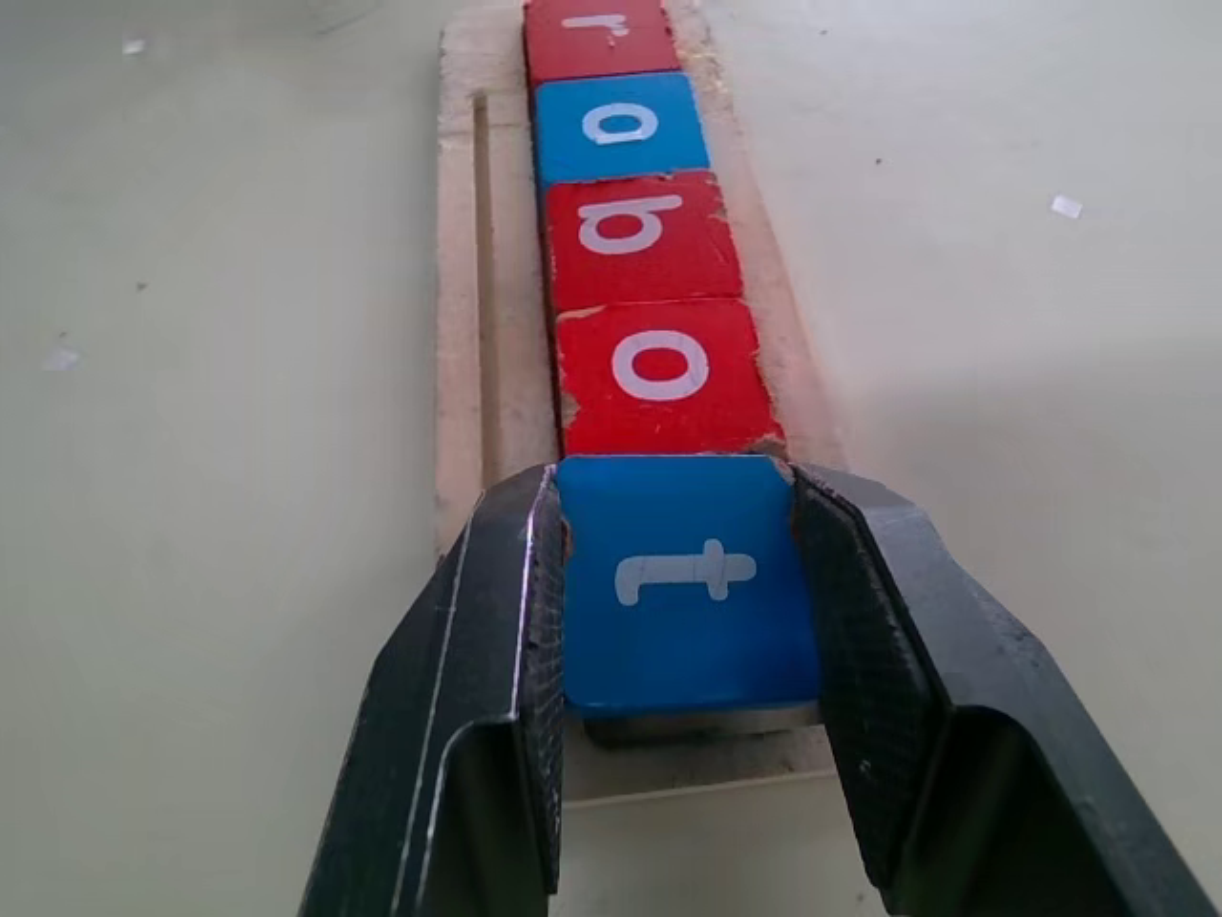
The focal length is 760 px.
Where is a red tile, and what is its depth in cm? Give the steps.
Location: (659, 377)
Edge pixels: (563, 379), (759, 375)
Size in the image = √((759 - 563)² + (379 - 375)²) = 196 px
Actual size ≈ 2.9 cm
Distance from the camera = focal length × actual size / size in the image = 760 × 2.9 / 196 = 11.2 cm
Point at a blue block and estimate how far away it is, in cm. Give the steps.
Location: (663, 639)
Edge pixels: (680, 457), (693, 711)
Size in the image = √((693 - 680)² + (711 - 457)²) = 254 px
Actual size ≈ 3.1 cm
Distance from the camera = focal length × actual size / size in the image = 760 × 3.1 / 254 = 9.3 cm
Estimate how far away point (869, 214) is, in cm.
14.5
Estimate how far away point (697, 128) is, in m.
0.14
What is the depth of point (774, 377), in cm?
11.8
